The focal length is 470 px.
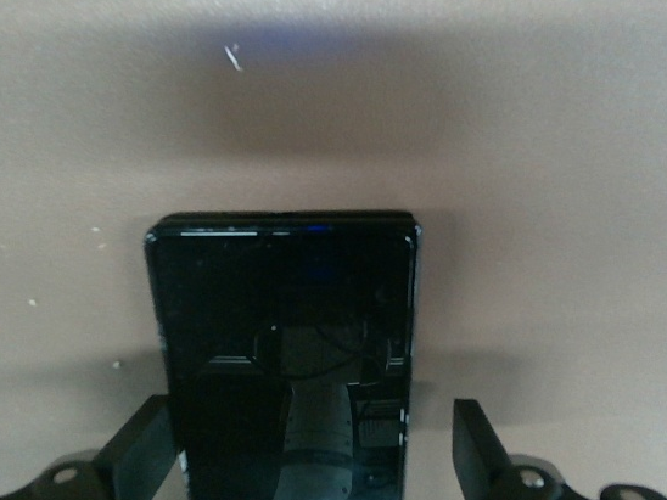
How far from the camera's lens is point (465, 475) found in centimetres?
13.0

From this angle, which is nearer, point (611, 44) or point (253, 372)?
point (611, 44)

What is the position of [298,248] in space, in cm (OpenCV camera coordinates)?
(-0.9, 0.0, 12.0)

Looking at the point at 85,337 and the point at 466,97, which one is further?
the point at 85,337

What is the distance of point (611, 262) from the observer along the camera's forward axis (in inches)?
5.27

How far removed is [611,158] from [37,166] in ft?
0.489

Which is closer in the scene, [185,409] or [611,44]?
[611,44]

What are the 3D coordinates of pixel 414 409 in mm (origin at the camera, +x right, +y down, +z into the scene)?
(27, 52, 155)

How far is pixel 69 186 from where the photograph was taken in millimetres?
123

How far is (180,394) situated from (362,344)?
0.180 feet

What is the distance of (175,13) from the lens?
106 millimetres

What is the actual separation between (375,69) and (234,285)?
6.5 centimetres

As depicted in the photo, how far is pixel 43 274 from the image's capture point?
13.3cm

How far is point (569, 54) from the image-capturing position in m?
0.110

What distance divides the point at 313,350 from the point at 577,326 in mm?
82

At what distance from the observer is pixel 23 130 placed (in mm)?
117

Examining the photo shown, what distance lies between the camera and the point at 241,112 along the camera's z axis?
11.6 centimetres

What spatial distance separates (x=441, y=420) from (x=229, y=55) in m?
0.128

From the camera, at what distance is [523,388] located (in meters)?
0.153

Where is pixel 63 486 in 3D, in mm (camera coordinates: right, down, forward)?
(-59, 51, 105)

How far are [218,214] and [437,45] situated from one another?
69 millimetres
